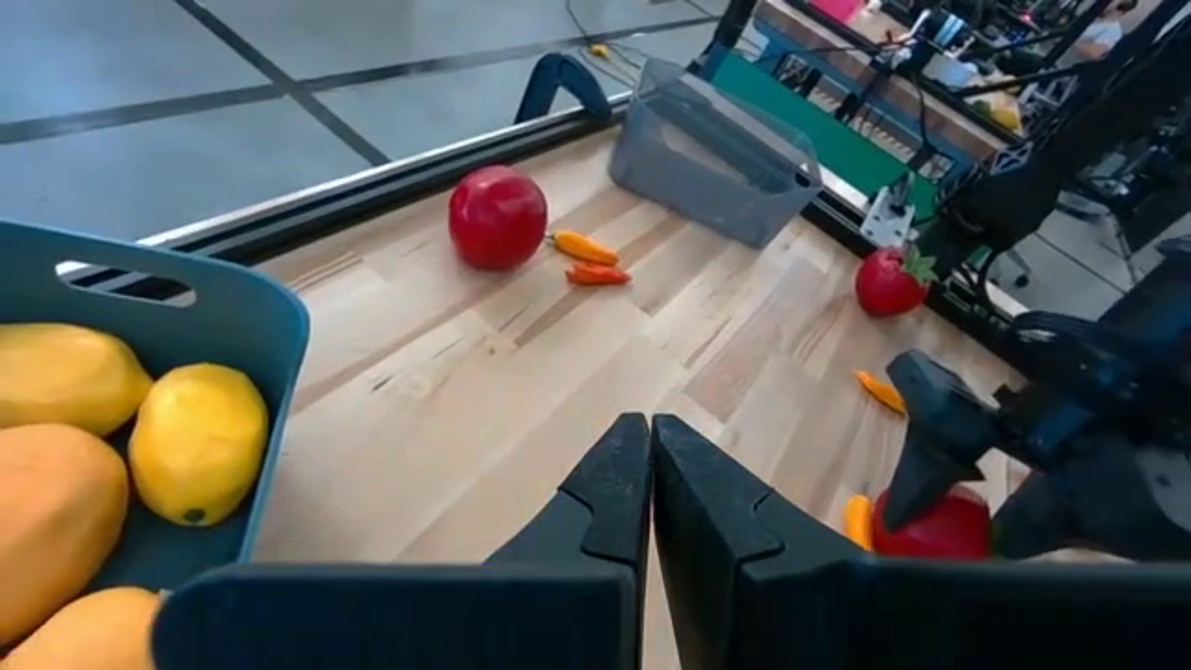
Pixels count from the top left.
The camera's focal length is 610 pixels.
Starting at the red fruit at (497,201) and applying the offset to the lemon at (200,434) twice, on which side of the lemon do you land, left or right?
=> Left
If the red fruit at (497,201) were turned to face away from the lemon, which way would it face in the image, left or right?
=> Right
